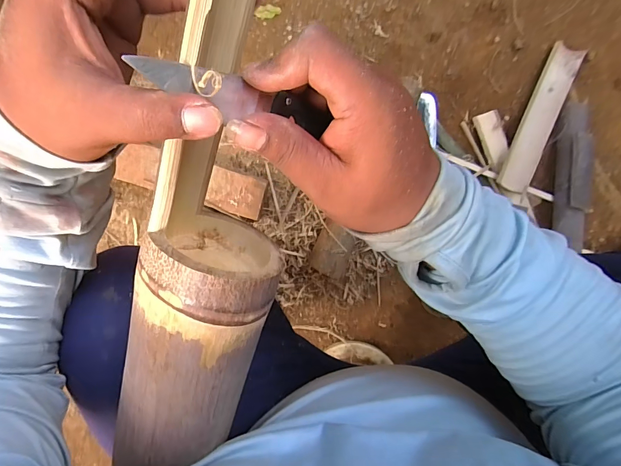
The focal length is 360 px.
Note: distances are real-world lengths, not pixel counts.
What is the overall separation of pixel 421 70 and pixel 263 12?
0.358 metres

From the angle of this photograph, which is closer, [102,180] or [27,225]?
[27,225]

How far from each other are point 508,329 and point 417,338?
1.800ft

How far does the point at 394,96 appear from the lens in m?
0.172

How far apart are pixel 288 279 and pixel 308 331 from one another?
122mm

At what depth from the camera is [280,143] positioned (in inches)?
7.10

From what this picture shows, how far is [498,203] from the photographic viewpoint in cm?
23.1

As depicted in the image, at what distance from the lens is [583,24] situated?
33.81 inches

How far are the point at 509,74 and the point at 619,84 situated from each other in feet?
0.961

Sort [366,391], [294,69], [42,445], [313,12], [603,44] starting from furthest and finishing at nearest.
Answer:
[603,44]
[313,12]
[366,391]
[42,445]
[294,69]

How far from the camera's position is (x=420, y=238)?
8.18 inches

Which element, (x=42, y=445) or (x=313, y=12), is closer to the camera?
(x=42, y=445)

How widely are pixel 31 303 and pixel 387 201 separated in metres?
0.238

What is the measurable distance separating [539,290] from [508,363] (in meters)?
0.066

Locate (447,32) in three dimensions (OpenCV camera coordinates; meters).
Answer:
(0.292, -0.433, 0.794)

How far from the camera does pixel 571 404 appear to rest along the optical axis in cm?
25.2

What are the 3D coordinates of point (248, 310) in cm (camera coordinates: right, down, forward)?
(-3.4, 4.2, 19.7)

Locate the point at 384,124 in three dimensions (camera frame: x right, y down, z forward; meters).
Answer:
(0.034, -0.051, 0.171)

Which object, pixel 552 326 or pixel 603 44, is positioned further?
pixel 603 44

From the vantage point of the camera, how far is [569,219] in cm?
77.9

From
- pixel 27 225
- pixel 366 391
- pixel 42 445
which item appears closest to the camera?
pixel 27 225

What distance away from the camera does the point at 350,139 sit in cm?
17.8

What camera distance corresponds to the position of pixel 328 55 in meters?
0.158
